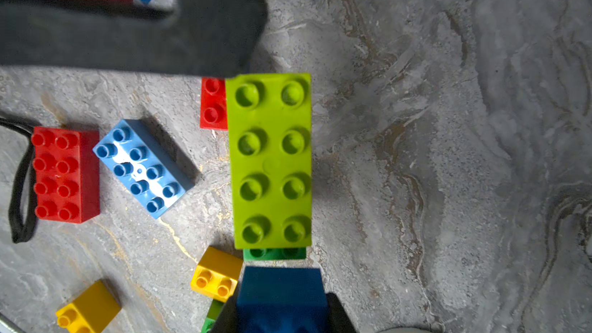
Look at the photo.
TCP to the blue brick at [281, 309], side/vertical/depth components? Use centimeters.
0.1 cm left / 1.2 cm up / 0.8 cm back
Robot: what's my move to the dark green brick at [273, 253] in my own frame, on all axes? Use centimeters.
0.5 cm left / 0.8 cm up / 2.0 cm forward
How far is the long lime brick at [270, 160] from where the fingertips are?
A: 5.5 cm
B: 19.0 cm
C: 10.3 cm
A
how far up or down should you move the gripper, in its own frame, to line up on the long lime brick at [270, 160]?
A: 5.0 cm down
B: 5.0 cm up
B
